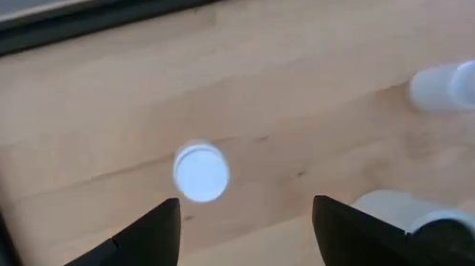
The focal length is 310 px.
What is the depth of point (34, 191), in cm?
27.3
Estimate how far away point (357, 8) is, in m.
0.287
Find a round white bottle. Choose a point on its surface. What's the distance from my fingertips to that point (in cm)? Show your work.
Where the fingertips would meet: at (245, 206), depth ≈ 11.0 cm
Round white bottle: at (472, 84), depth ≈ 24.3 cm
Forward = object depth - fingertip depth = 24.3 - 11.0 = 13.3 cm
Right of the fingertips ≈ 19.5 cm
Down from the fingertips ≈ -7.4 cm
Straight-line distance = √(forward² + right² + down²) = √(13.3² + 19.5² + (-7.4)²) = 24.7 cm
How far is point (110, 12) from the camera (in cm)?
25.6
